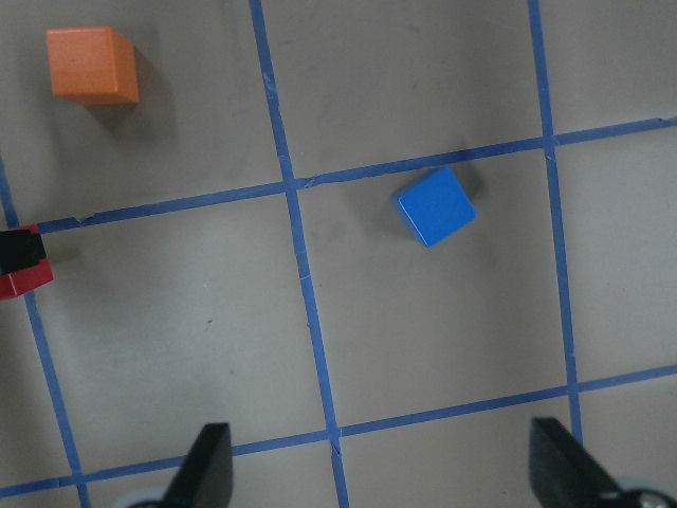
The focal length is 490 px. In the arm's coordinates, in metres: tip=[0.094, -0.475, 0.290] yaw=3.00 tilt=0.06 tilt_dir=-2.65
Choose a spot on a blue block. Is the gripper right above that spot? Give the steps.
Blue block: pixel (436, 206)
Going straight down, the gripper lands at: (339, 292)
Error right in the picture ≈ 0.078 m
Error up in the picture ≈ 0.076 m
Picture right, in the arm's axes = (cos(yaw), sin(yaw)) = (cos(3.00), sin(3.00)) = (-0.990, 0.141)
Picture up, in the arm's axes = (-sin(yaw), cos(yaw)) = (-0.141, -0.990)
Move = error right × picture right + error up × picture up = 0.078 × (-0.990, 0.141) + 0.076 × (-0.141, -0.990) = (-0.088, -0.064) m
Goal = tip + move = (0.094, -0.475) + (-0.088, -0.064) = (0.006, -0.539) m
Length of the move = √((-0.088)² + (-0.064)²) = 0.109 m
Lined up (within 0.02 m)? 0.109 ≥ 0.02, so no
